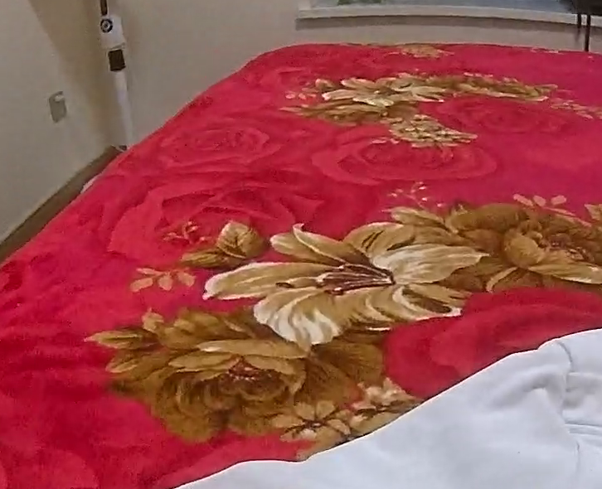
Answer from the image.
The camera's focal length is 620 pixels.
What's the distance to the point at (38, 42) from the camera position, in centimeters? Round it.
It's 182 centimeters away.
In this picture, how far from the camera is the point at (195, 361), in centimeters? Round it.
It's roughly 41 centimeters from the lens.
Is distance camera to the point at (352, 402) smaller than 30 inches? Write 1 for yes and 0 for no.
1
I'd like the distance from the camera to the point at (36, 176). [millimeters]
Depth: 1861 millimeters.
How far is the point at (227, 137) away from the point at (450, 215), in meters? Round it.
Estimated: 0.39 meters.
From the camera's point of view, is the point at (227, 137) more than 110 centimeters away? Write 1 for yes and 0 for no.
0
